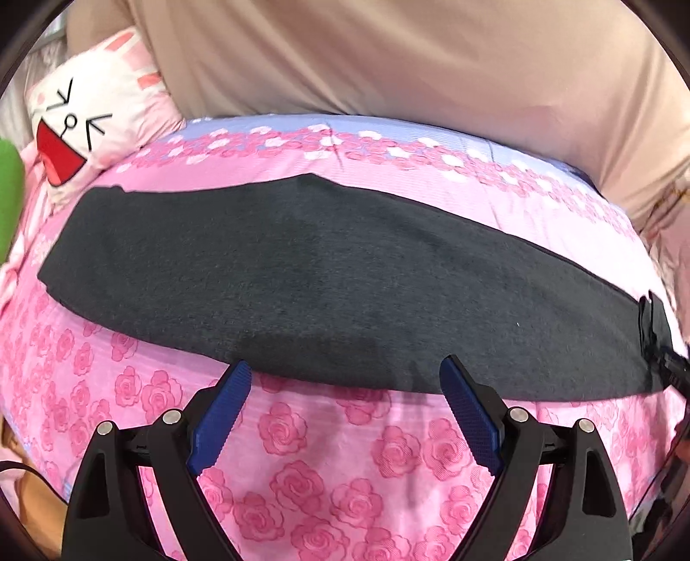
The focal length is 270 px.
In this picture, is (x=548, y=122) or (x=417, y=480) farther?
(x=548, y=122)

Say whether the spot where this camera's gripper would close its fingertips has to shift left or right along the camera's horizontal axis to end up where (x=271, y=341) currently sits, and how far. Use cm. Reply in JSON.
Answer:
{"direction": "left", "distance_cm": 4.7}

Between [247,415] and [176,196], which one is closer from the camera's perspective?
[247,415]

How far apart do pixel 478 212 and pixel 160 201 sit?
0.378 metres

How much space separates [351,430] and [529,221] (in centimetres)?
33.6

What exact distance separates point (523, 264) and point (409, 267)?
0.132 m

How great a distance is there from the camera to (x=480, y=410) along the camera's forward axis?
2.89 inches

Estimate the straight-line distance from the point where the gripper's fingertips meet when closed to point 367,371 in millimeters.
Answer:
36

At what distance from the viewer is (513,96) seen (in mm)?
305

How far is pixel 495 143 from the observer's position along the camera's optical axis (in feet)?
1.439

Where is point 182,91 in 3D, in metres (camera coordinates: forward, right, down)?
(0.388, -0.370, -0.445)

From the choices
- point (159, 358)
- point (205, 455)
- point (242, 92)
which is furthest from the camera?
point (242, 92)

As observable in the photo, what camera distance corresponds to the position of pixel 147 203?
0.241 metres

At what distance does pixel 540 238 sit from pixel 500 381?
21.9 cm

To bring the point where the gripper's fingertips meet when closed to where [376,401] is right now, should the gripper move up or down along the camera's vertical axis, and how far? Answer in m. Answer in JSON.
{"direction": "down", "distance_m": 0.035}

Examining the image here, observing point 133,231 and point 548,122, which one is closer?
point 133,231

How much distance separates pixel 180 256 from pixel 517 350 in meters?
0.290

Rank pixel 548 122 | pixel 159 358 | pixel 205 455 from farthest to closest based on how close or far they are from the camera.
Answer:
1. pixel 548 122
2. pixel 159 358
3. pixel 205 455

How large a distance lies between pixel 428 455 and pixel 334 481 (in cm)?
5.9

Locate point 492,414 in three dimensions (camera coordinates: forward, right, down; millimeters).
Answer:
(70, 47, 40)

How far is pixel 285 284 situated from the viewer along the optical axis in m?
0.193

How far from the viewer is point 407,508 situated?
0.115 m

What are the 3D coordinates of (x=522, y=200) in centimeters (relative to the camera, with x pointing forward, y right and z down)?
(32.3, 26.3, -13.4)

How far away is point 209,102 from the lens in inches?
16.88

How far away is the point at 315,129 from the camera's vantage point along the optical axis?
0.402m

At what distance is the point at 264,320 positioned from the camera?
17.0 cm

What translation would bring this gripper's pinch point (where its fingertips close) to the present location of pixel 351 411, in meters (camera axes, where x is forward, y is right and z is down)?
(0.022, 0.003, 0.040)
